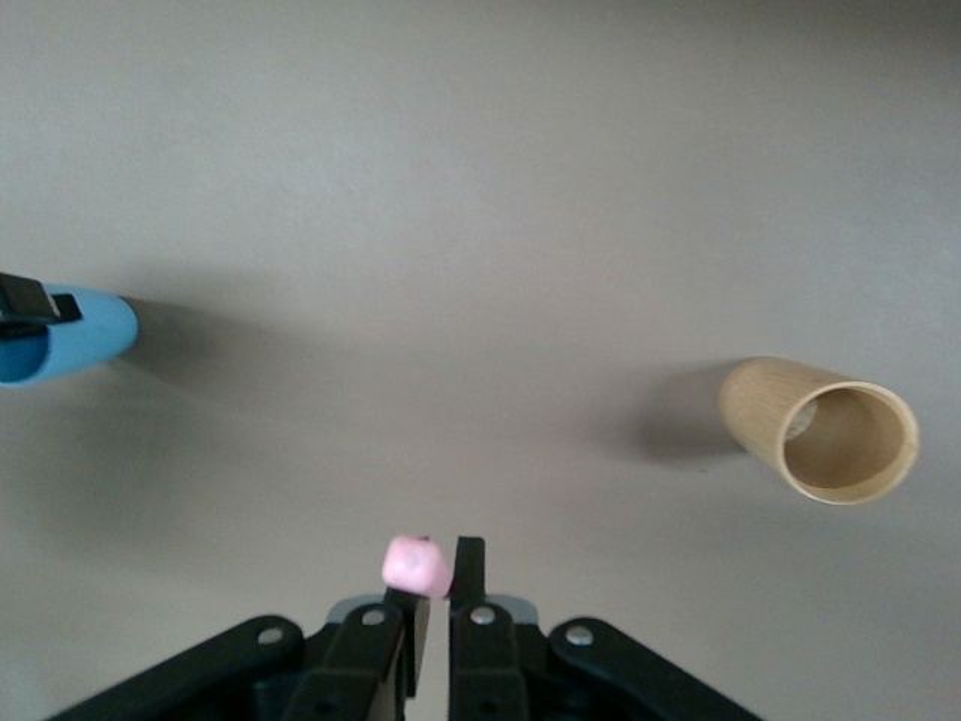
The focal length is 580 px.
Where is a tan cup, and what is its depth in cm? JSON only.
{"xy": [835, 434], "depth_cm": 40.9}
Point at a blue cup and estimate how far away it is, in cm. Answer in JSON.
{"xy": [71, 346], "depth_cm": 44.1}
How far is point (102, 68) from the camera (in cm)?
49.4
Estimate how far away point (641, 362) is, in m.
0.486
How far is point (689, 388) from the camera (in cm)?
48.5
